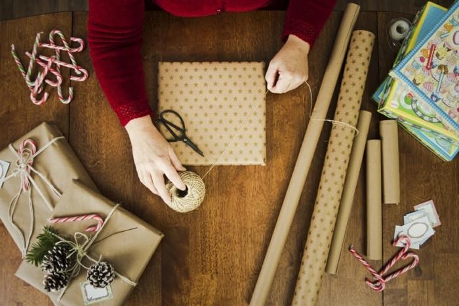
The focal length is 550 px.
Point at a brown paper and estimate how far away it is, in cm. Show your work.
Location: (349, 192)
Opposite edges: (330, 273), (366, 111)
Apparent span = √((366 − 330)² + (273 − 111)²) = 166 px
Real span ≈ 41.0 cm
Depth = focal length × real span ÷ apparent span = 550 × 41.0 ÷ 166 = 135.8 cm
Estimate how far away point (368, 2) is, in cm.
183.7
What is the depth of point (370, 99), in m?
1.408
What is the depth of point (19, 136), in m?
1.382
